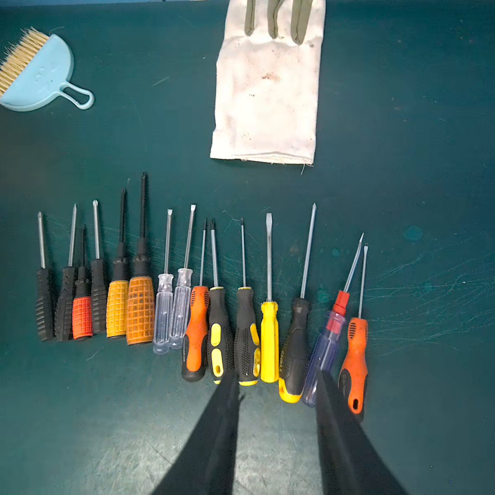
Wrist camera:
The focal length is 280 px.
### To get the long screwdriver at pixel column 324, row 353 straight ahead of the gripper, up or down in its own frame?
down

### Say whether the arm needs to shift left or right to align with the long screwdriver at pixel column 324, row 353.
right

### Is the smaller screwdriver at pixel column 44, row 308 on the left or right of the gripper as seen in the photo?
left

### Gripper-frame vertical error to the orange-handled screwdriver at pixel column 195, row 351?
down: 12.2 cm

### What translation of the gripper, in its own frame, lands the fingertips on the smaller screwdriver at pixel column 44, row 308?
left: 25.0 cm; down: 10.7 cm; forward: 17.4 cm

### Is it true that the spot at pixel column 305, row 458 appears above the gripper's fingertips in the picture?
no

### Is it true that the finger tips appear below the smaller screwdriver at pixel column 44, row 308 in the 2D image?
yes

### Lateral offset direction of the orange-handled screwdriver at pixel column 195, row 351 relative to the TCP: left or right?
left

